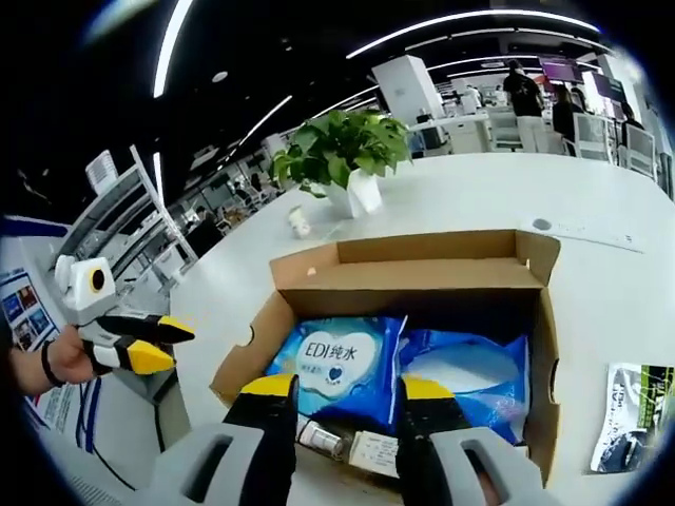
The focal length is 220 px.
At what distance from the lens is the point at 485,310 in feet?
0.515

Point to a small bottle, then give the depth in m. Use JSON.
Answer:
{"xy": [321, 438], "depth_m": 0.163}

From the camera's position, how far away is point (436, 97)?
3624mm

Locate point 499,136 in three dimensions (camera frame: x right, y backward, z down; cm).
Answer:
(191.7, -192.5, -170.2)

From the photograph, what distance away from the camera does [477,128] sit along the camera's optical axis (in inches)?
79.68

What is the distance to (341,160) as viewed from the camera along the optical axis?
1.407 ft

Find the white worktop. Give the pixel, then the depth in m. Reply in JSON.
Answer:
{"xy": [479, 194], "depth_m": 0.444}

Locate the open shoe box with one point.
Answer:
[315, 279]

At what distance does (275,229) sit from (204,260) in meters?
0.589

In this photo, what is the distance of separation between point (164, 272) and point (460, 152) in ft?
11.828

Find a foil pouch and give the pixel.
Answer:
(630, 412)

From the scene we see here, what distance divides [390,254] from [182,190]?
6255mm

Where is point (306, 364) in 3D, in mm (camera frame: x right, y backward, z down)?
(-45, -233, 104)

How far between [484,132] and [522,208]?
2851mm

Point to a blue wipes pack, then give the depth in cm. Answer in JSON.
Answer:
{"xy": [336, 363], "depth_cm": 20.8}

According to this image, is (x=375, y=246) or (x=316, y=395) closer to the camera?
(x=316, y=395)

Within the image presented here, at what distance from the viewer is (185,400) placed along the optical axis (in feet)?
0.952

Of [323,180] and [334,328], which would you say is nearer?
[334,328]

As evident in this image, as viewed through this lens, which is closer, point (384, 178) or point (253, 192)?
point (384, 178)

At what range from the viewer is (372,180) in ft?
1.878

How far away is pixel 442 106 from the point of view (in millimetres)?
3765

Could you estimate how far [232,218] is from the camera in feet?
15.553
